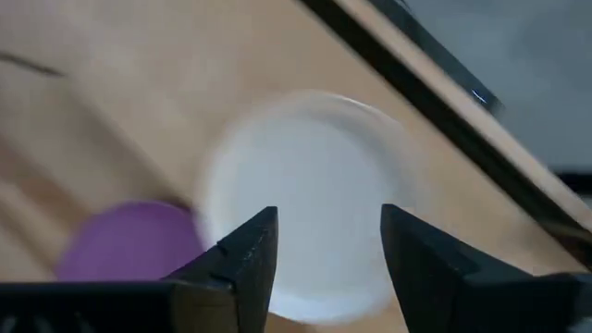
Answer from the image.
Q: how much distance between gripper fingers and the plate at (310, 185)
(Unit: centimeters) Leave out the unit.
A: 15.2
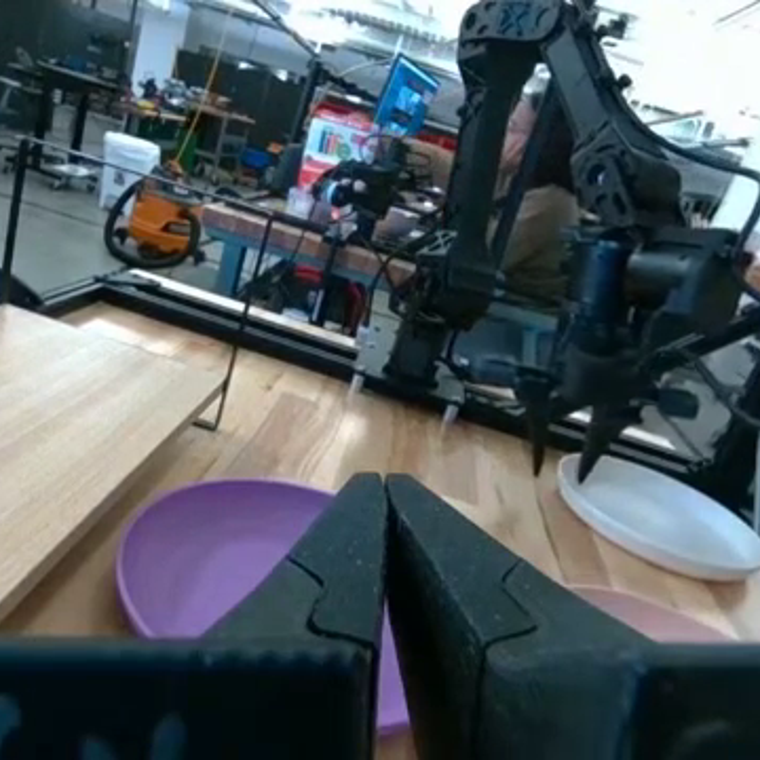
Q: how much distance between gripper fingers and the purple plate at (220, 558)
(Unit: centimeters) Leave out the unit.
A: 30.8
